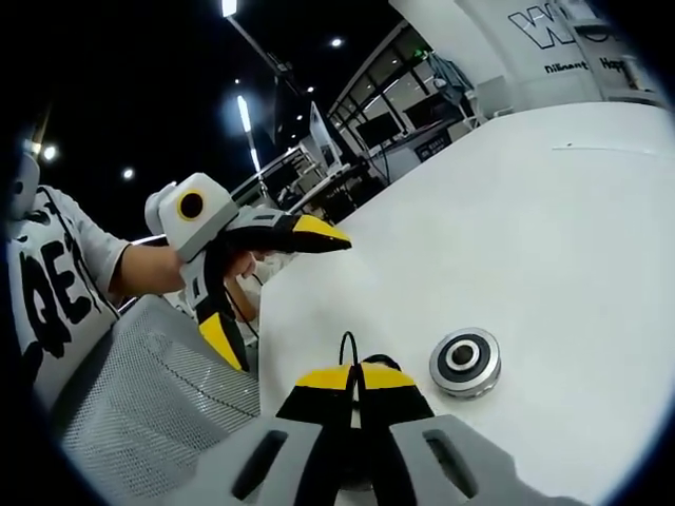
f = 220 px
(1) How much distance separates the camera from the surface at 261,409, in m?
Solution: 0.178 m.
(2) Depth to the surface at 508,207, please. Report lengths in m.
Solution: 0.210 m.
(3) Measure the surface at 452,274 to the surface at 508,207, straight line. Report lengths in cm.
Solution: 12.2 cm.
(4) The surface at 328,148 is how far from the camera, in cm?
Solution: 68.3 cm.
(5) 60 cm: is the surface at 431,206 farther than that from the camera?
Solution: No.
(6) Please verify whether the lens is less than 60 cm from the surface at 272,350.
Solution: Yes.
